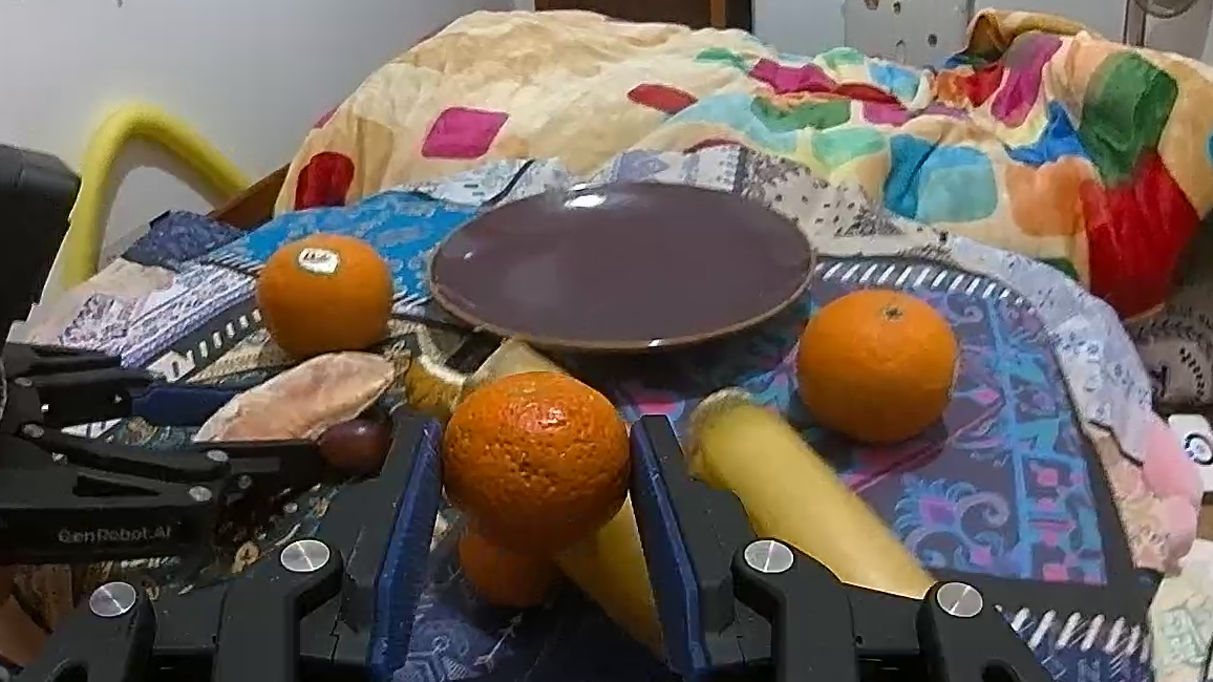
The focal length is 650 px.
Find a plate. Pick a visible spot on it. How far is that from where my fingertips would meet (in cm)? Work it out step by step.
Where the fingertips would meet: pixel (534, 457), depth ≈ 12.9 cm
Plate: pixel (614, 267), depth ≈ 34.1 cm
Ahead = object depth − fingertip depth = 34.1 − 12.9 = 21.2 cm
Right of the fingertips ≈ 4.4 cm
Down from the fingertips ≈ -4.3 cm
Straight-line distance = √(ahead² + right² + down²) = √(21.2² + 4.4² + (-4.3)²) = 22.1 cm
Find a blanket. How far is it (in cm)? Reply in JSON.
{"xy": [947, 152], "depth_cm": 54.4}
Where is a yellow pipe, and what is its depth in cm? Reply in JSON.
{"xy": [136, 120], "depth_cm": 114.7}
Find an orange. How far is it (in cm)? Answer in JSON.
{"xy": [876, 357], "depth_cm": 19.6}
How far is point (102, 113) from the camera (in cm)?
110.1
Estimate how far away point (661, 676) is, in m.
0.143
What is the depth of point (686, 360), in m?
0.266
